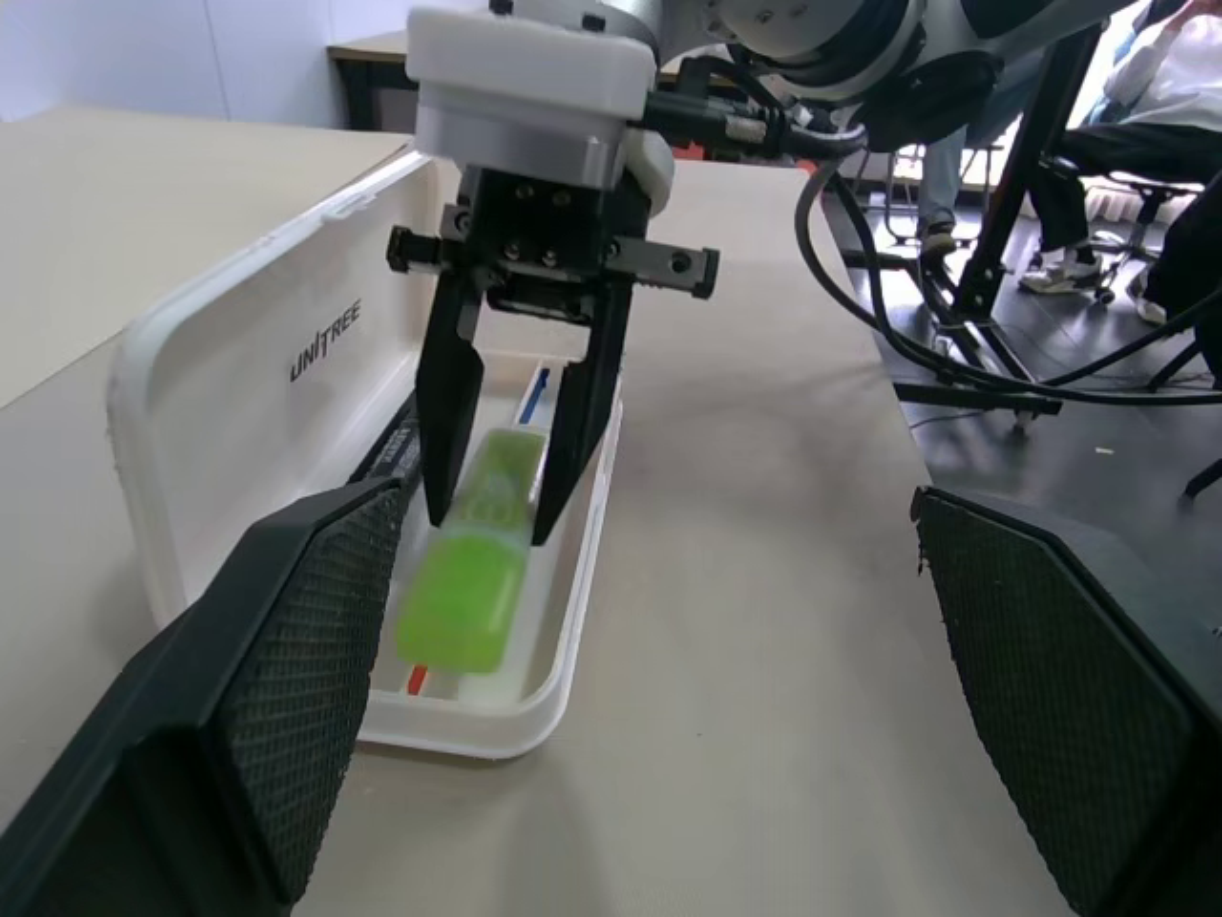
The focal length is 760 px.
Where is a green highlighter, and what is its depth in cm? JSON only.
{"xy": [461, 602], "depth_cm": 21.2}
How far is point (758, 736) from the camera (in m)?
0.22
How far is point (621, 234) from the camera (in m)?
0.22
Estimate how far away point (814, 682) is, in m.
0.24
